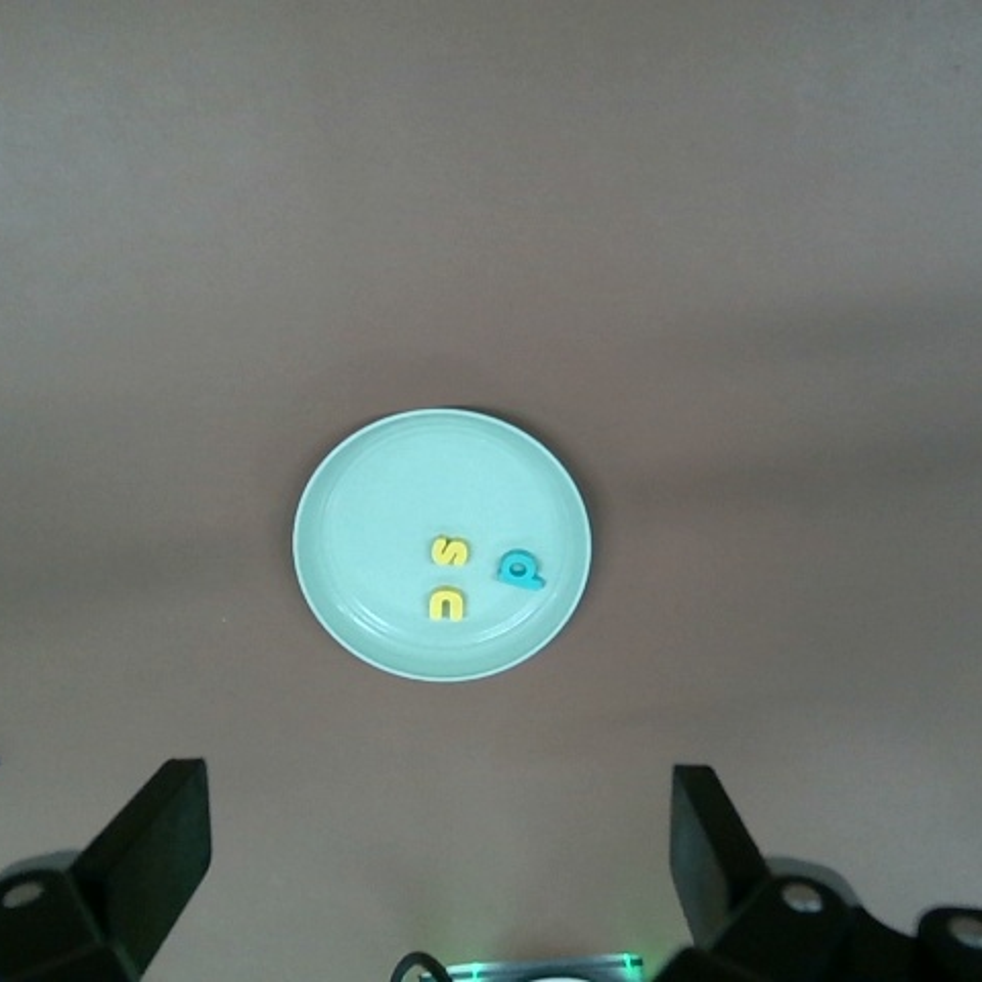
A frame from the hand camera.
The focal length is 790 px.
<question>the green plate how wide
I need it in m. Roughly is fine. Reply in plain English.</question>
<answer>About 0.20 meters across.</answer>
